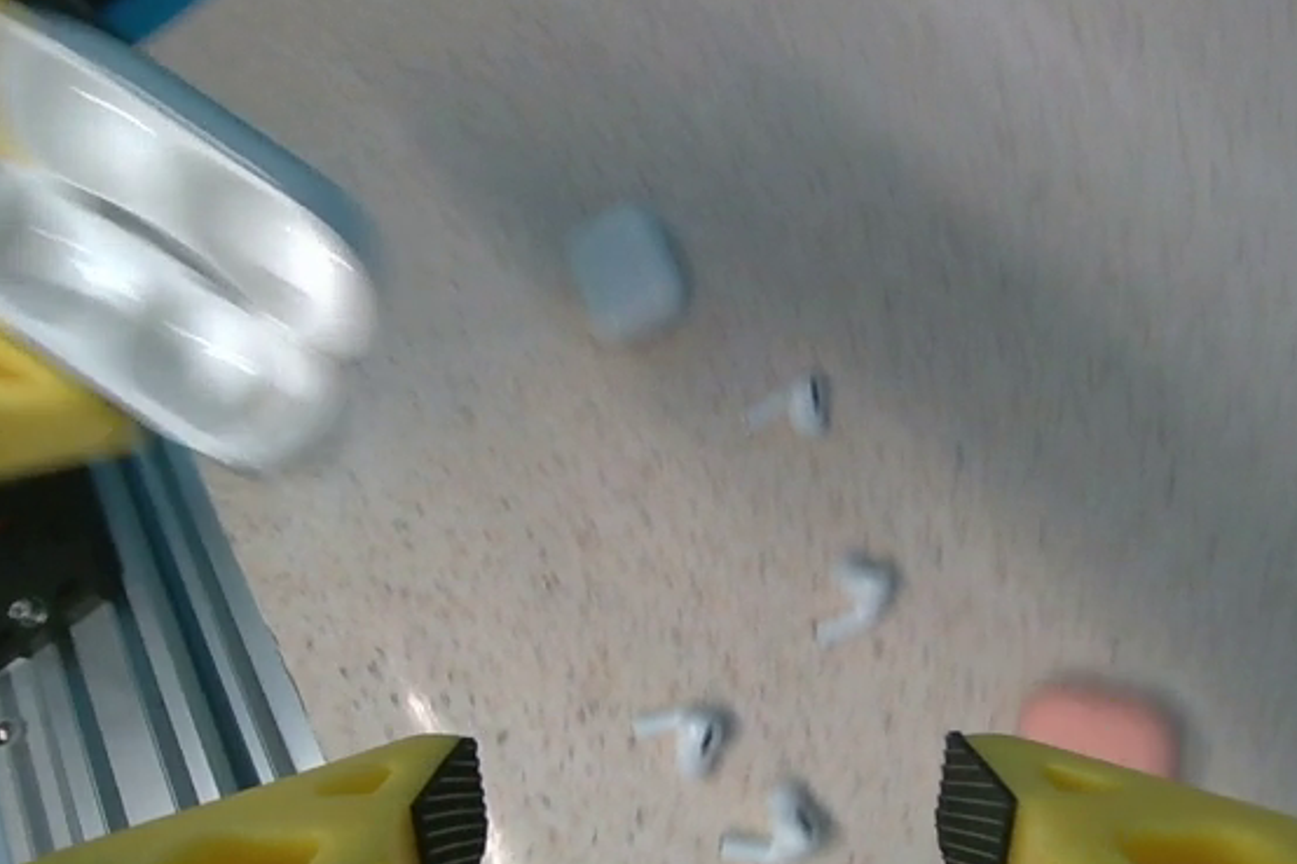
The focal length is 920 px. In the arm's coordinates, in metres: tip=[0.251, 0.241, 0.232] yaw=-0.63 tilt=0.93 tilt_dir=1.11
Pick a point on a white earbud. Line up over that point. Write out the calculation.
White earbud: pixel (799, 823)
Going straight down, the gripper lands at: (867, 848)
Offset right in the image ≈ -0.019 m
Offset up in the image ≈ 0.008 m
Image right, in the arm's axes = (cos(yaw), sin(yaw)) = (cos(-0.63), sin(-0.63)) = (0.808, -0.589)
Image up, in the arm's axes = (-sin(yaw), cos(yaw)) = (0.589, 0.808)
Move = offset right × image right + offset up × image up = -0.019 × (0.808, -0.589) + 0.008 × (0.589, 0.808) = (-0.011, 0.018) m
Target = tip + move = (0.251, 0.241) + (-0.011, 0.018) = (0.240, 0.259) m
Length of the move = √((-0.011)² + 0.018²) = 0.021 m
Lined up before moving (within 0.02 m)? 0.021 ≥ 0.02, so no
